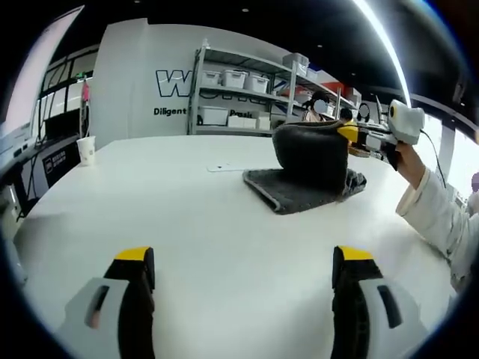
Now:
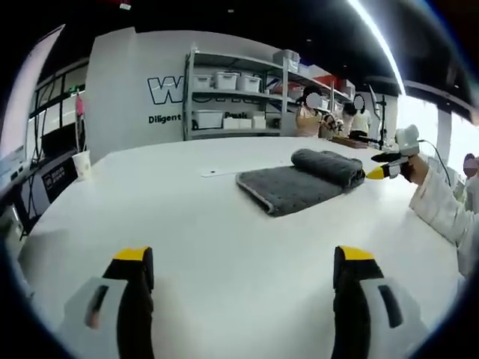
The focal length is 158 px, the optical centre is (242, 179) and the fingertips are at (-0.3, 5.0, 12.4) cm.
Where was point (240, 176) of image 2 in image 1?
[247, 174]
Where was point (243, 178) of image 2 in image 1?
[250, 175]
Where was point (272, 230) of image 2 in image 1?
[276, 230]
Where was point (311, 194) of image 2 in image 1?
[315, 196]
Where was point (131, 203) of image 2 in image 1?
[135, 192]
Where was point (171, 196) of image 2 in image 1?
[177, 188]
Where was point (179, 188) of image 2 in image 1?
[186, 180]
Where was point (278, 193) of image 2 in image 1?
[284, 193]
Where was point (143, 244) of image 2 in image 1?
[144, 239]
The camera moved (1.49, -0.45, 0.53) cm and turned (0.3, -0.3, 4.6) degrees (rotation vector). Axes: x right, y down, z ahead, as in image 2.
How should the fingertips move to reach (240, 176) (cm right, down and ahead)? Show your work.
In image 1: (247, 174)
Lens distortion: small
Corrected for the turn = (247, 174) rotated by (-0.3, 0.3, -4.6) degrees = (247, 174)
Disparity in x = 247 - 240 = 7 px, too small to triangulate
Depth ≈ 33.0 cm
Right of the camera = (x - centre x) × depth / focal length = (240 - 242) × 33.0 / 158 = -0.4 cm
Down from the camera = (y - centre y) × depth / focal length = (176 - 179) × 33.0 / 158 = -0.6 cm
Offset = (right, down, depth) - fingertips = (-0.4, -0.6, 33.0) - (-0.3, 5.0, 12.4) = (-0.1, -5.6, 20.6) cm
Would the fingertips close on that exact spot? no
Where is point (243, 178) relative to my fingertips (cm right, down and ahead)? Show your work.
In image 1: (250, 175)
Lens distortion: small
Corrected for the turn = (250, 175) rotated by (-0.3, 0.3, -4.6) degrees = (251, 175)
Disparity in x = 251 - 243 = 8 px, too small to triangulate
Depth ≈ 32.2 cm
Right of the camera = (x - centre x) × depth / focal length = (243 - 242) × 32.2 / 158 = 0.2 cm
Down from the camera = (y - centre y) × depth / focal length = (178 - 179) × 32.2 / 158 = -0.2 cm
Offset = (right, down, depth) - fingertips = (0.2, -0.2, 32.2) - (-0.3, 5.0, 12.4) = (0.5, -5.2, 19.8) cm
Would the fingertips close on that exact spot? no
